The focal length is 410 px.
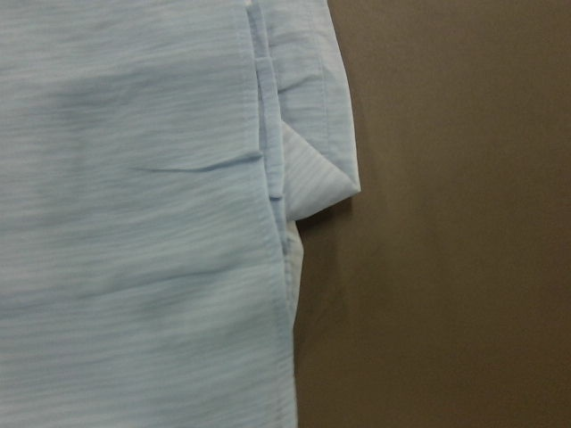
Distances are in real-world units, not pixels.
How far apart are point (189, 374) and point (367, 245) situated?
10.6 centimetres

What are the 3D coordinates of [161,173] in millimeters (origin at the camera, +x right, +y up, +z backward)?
(-64, 20, -211)

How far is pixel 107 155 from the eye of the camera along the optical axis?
0.704 ft

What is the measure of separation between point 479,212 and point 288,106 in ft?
0.368

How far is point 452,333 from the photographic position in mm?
201

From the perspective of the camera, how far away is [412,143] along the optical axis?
21.5 cm

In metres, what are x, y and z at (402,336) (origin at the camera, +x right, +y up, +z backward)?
(0.057, -0.060, -0.201)

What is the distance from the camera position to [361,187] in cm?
21.3

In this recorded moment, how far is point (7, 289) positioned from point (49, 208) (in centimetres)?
4.4

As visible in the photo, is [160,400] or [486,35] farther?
[486,35]

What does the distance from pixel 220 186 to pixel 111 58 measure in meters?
0.095

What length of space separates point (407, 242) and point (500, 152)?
6.9 centimetres

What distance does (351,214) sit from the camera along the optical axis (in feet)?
0.691

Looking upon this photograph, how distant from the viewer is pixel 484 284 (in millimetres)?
204

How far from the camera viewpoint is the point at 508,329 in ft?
0.656

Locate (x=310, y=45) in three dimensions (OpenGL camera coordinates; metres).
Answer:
(0.012, 0.090, -0.220)

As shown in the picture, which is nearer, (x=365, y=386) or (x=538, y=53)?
(x=365, y=386)

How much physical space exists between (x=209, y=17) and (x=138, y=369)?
18.5 cm

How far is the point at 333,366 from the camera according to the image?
20.0 centimetres

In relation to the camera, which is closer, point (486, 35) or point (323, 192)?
point (323, 192)

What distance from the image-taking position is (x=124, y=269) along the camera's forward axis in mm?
203
